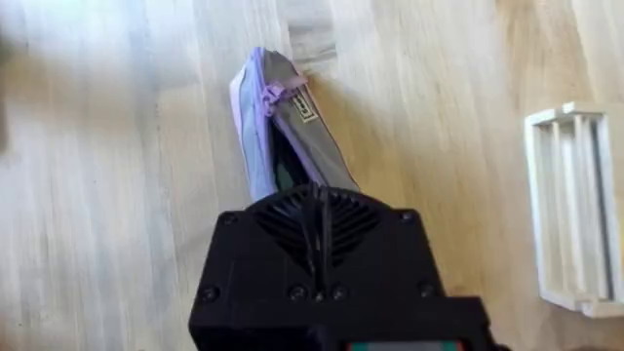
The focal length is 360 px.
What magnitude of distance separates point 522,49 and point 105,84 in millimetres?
439

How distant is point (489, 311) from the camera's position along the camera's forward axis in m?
0.359

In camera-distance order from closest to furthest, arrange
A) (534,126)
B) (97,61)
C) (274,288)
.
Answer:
1. (274,288)
2. (97,61)
3. (534,126)

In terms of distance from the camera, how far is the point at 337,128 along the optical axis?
364 mm

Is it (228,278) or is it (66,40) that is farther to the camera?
(66,40)

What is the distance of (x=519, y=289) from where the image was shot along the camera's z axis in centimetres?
36.5

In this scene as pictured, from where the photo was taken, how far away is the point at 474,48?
391 millimetres

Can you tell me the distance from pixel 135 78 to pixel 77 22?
0.257ft

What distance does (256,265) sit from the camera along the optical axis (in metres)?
0.123

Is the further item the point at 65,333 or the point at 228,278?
the point at 65,333

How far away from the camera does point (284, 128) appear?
269 mm

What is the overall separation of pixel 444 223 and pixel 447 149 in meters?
0.077

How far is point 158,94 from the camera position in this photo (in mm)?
348

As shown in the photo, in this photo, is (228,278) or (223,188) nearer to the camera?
(228,278)

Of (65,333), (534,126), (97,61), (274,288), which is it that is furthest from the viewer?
(534,126)

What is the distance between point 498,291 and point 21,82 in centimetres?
50.8

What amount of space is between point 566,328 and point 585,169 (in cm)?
16.5

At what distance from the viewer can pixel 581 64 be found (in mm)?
403

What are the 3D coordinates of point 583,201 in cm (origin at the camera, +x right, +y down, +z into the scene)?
(25.5, 2.9, 33.9)

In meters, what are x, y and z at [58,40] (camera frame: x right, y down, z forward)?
(-0.249, -0.126, 0.343)

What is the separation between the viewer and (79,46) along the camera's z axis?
34.5 centimetres

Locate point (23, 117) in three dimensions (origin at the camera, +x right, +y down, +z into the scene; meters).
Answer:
(-0.273, -0.050, 0.333)

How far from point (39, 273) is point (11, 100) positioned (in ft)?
0.534
